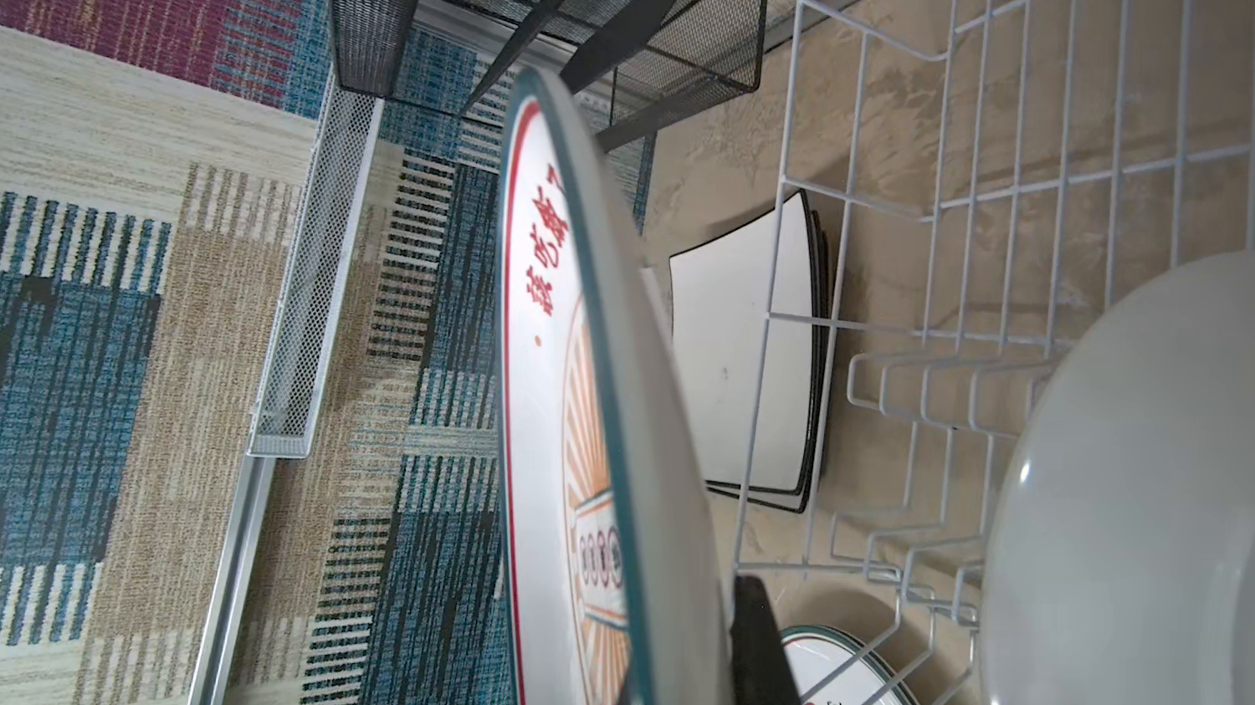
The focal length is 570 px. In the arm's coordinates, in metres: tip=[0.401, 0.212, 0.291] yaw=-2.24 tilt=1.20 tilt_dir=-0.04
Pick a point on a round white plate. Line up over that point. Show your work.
Round white plate: at (1252, 572)
Going straight down, the gripper lands at: (1000, 591)
Gap right in the image ≈ 0.041 m
Gap up in the image ≈ 0.004 m
Image right, in the arm's axes = (cos(yaw), sin(yaw)) = (cos(-2.24), sin(-2.24)) = (-0.620, -0.784)
Image up, in the arm's axes = (-sin(yaw), cos(yaw)) = (0.784, -0.620)
Move = gap right × image right + gap up × image up = 0.041 × (-0.620, -0.784) + 0.004 × (0.784, -0.620) = (-0.022, -0.035) m
Target = tip + move = (0.401, 0.212) + (-0.022, -0.035) = (0.379, 0.177) m
Distance to move = √((-0.022)² + (-0.035)²) = 0.041 m
Lined up before the move (within 0.02 m)? 0.041 ≥ 0.02, so no
